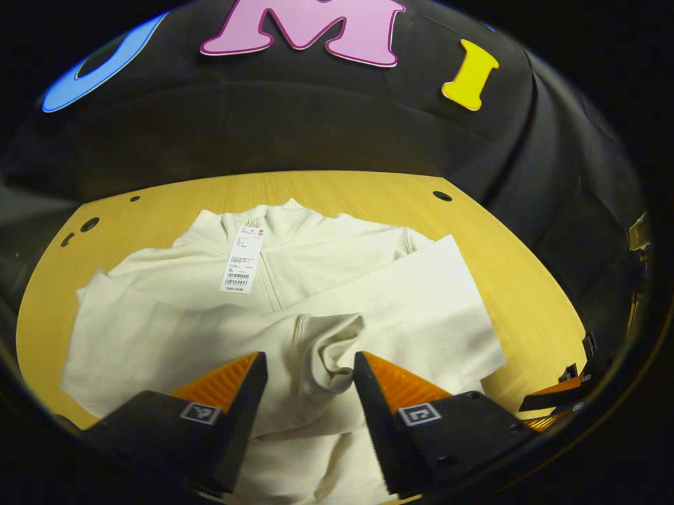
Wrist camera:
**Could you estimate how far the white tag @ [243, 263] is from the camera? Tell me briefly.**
Estimated at 0.249 m.

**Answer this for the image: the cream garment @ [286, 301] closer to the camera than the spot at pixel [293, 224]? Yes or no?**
Yes

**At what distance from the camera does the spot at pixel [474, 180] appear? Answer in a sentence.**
Its depth is about 0.679 m.

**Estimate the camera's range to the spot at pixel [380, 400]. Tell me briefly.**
Roughly 0.079 m.

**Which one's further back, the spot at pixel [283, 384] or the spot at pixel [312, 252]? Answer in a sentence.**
The spot at pixel [312, 252] is further away.

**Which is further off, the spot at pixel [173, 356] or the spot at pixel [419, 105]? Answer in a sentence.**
My answer is the spot at pixel [419, 105].

